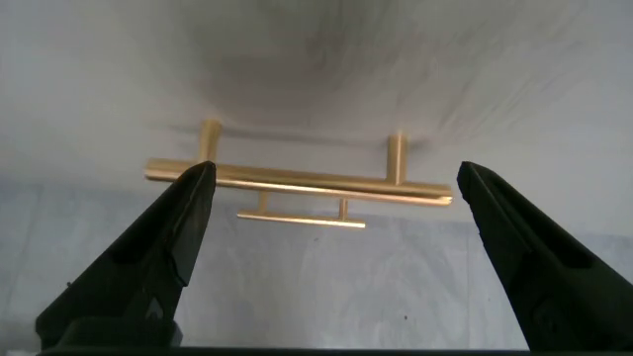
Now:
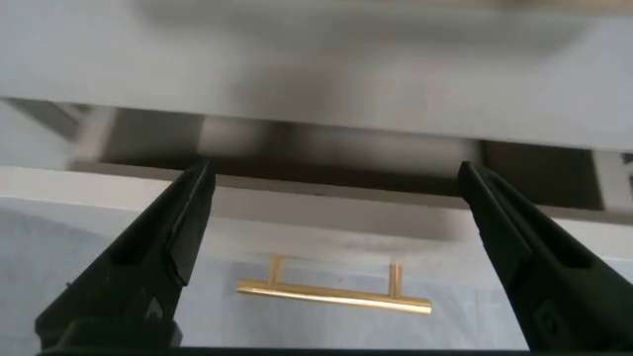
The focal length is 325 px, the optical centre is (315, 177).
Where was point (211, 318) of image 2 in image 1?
hidden
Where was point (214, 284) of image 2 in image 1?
hidden
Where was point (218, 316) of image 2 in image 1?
hidden
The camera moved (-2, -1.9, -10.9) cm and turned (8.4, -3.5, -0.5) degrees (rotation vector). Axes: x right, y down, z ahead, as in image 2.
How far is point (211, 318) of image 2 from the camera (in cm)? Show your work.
Same point in image 1: hidden, so can't triangulate
Depth by eye ≈ 61.0 cm
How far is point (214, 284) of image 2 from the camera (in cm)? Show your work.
Same point in image 1: hidden, so can't triangulate
Depth by eye ≈ 62.6 cm
